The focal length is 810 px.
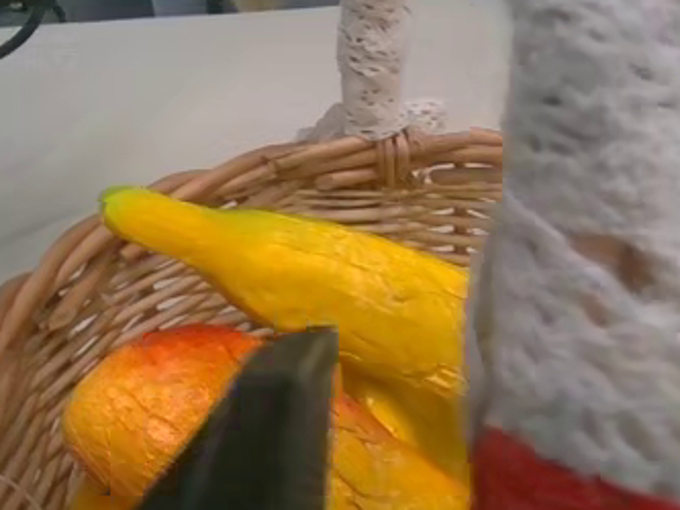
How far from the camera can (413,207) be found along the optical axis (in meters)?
0.249

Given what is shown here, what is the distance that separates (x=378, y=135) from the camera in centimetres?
24.8

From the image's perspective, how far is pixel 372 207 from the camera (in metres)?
0.248

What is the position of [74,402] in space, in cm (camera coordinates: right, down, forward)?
(-5.5, 3.1, 17.1)

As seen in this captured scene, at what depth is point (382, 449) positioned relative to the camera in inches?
6.40

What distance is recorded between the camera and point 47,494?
19.3cm

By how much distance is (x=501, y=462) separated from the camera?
0.059 metres

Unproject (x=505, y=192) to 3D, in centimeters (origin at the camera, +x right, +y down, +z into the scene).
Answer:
(1.3, -0.5, 6.1)

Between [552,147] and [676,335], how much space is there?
0.016 meters

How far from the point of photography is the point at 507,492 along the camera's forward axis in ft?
0.193

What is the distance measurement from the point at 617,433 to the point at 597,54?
27 millimetres

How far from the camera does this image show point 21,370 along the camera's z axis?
191mm

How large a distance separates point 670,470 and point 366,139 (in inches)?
7.58

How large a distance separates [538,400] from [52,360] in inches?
6.57

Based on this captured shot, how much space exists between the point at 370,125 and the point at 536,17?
19.3 cm

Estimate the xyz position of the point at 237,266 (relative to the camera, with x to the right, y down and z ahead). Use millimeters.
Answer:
(-23, 3, 182)

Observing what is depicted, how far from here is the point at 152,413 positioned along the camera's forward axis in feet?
0.556

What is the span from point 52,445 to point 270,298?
0.223ft
